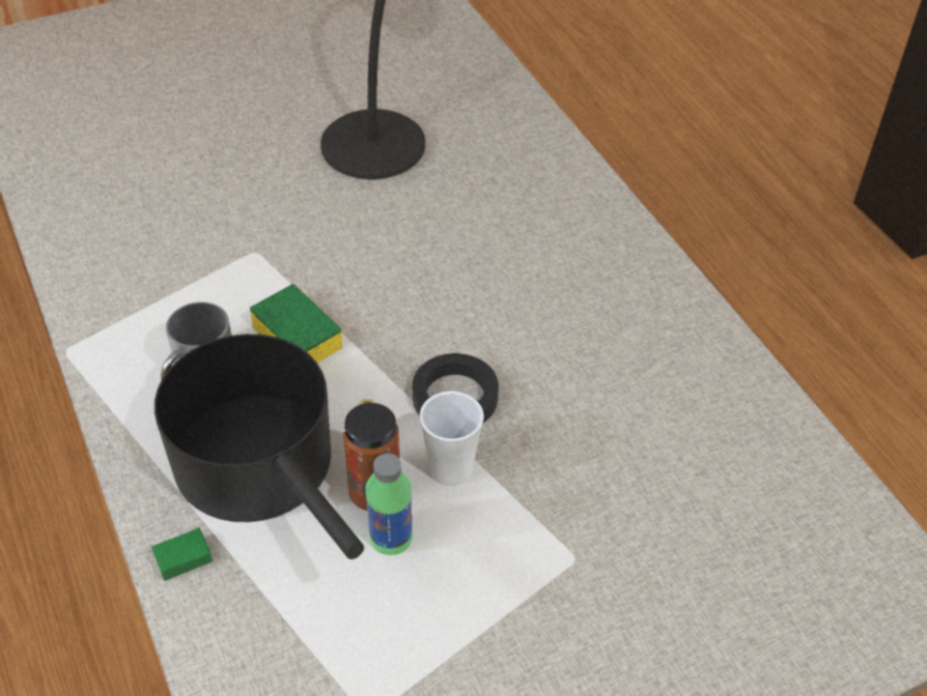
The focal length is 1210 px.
1. How far away does the spot at pixel x=440, y=47 sit from the point where this was shot?
208 cm
2. Let me know the depth of the cup at x=451, y=423.
146 cm
3. How far is the block at x=182, y=554 from where the picture was taken?
137 cm
4. Tell me how far into the scene the pot at x=248, y=423 sits, measured from the camera.
152 cm
5. camera to the spot at pixel x=113, y=546 longer than camera to the jar at x=366, y=445? Yes or no?
yes
